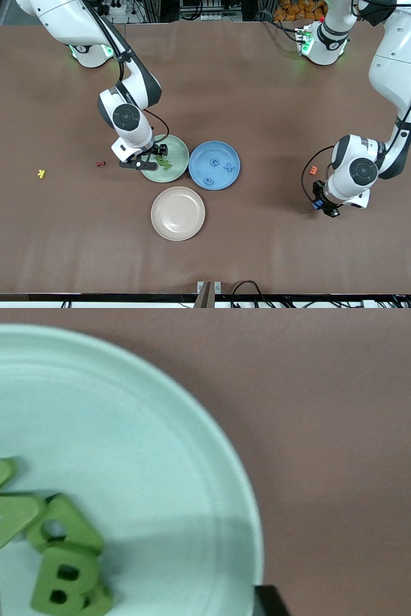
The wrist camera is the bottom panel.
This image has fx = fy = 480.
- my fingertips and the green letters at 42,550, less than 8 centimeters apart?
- Yes
